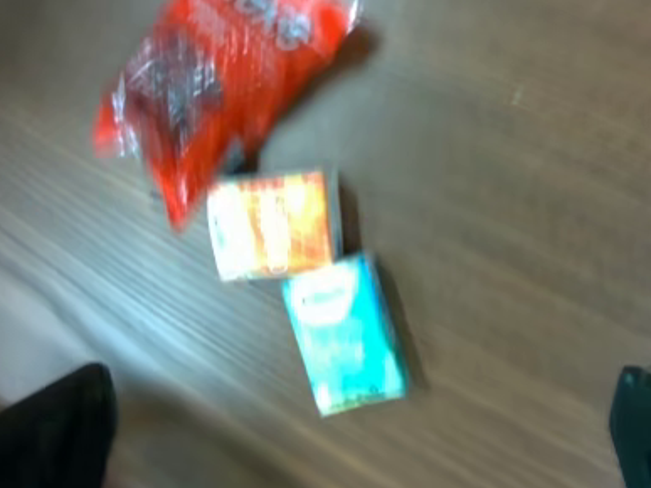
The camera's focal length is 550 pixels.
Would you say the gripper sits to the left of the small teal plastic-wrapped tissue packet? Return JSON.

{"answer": false}

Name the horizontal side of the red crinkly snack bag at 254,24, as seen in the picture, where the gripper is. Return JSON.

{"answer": "right"}

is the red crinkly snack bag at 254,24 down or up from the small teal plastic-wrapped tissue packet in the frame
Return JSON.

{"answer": "up"}

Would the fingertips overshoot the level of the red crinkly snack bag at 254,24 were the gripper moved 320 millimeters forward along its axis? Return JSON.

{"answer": true}

